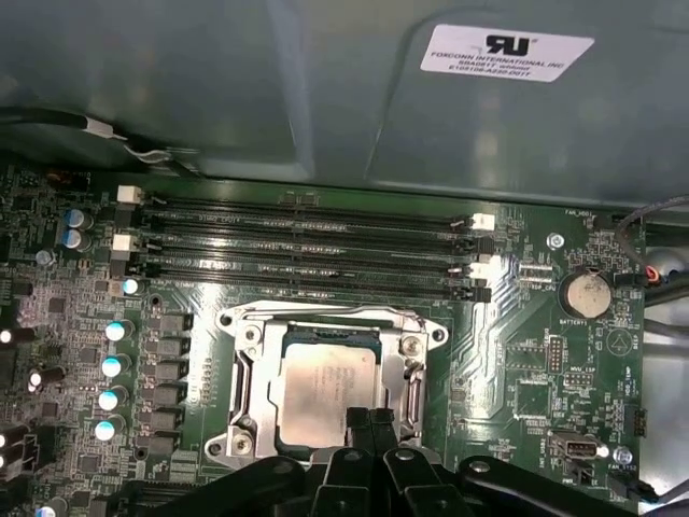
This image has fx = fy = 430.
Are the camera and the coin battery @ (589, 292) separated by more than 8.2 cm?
yes
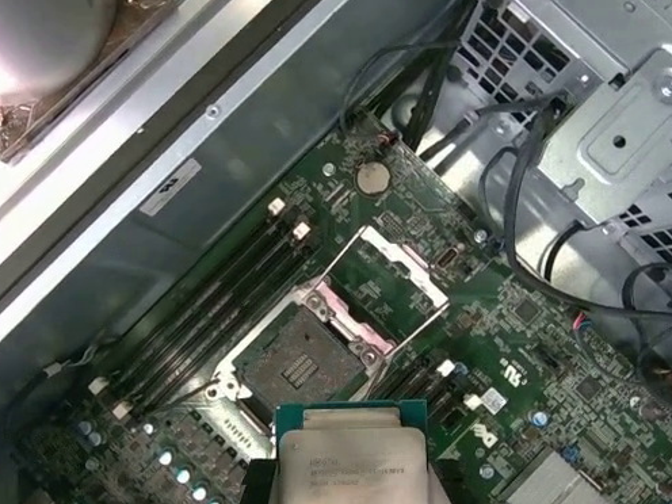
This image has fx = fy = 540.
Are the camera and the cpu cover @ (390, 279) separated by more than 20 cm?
yes
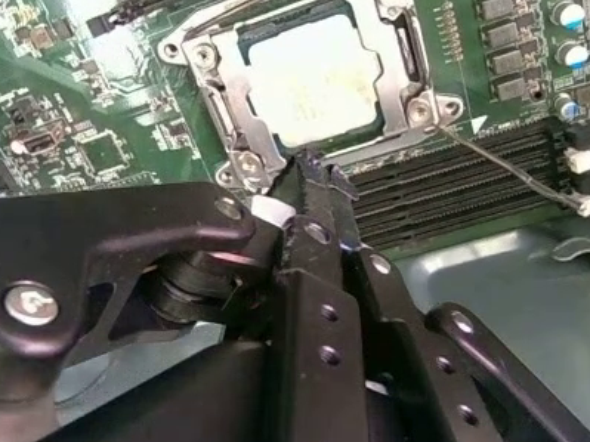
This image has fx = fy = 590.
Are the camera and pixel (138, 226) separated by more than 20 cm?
no
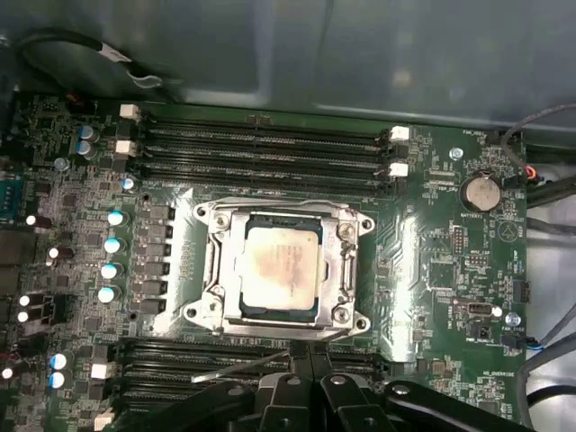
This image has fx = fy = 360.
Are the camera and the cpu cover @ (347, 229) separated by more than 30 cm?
no
